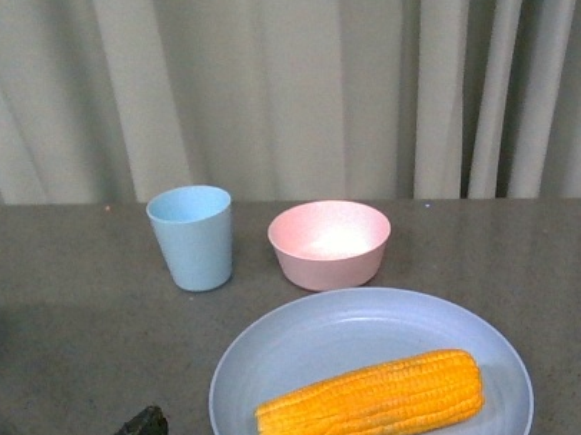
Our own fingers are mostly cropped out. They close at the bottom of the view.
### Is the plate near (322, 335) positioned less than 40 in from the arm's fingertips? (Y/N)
Y.

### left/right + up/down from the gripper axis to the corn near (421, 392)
Right by 1.4 in; down by 6.8 in.

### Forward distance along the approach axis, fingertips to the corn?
About 8.4 in.

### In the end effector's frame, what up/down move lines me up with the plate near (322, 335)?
Down by 7.9 in.

